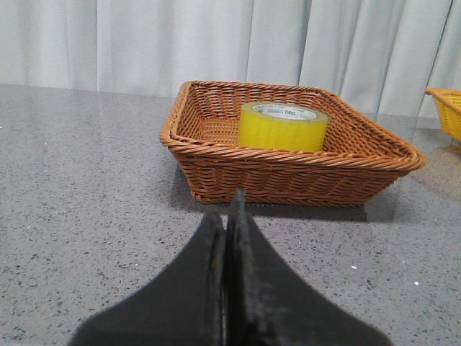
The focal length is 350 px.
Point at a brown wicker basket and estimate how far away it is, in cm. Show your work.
Pixel: (364, 158)
Edge pixels: (161, 140), (414, 147)
Size in the image = sqrt((414 - 161)^2 + (147 - 140)^2) = 253 px
Physical size: about 23.4 cm
Depth = focal length * physical size / size in the image = 350 * 23.4 / 253 = 32.4 cm
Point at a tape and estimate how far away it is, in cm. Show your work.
Pixel: (269, 125)
Edge pixels: (239, 123), (326, 129)
Size in the image = sqrt((326 - 239)^2 + (129 - 123)^2) = 87 px
Physical size: about 10.6 cm
Depth = focal length * physical size / size in the image = 350 * 10.6 / 87 = 42.6 cm
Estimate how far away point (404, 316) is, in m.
0.226
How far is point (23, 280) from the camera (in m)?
0.227
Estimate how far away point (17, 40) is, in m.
0.725
